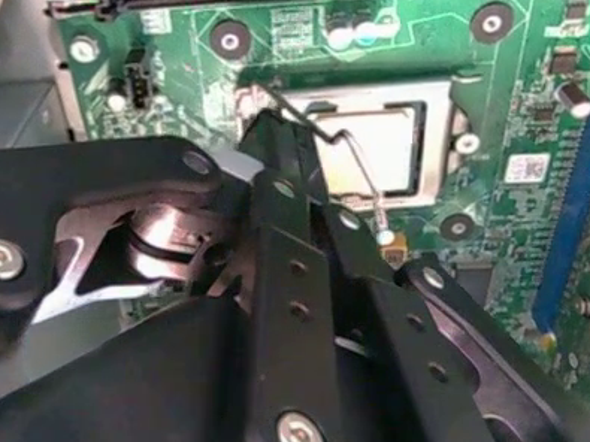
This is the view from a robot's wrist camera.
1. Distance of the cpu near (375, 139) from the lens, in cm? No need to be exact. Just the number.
19
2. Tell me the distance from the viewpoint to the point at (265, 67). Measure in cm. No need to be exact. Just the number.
18
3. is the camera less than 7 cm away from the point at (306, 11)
nope
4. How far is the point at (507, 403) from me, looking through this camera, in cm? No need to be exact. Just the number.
11
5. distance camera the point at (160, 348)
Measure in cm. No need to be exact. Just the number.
8
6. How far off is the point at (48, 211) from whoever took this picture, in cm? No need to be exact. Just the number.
8
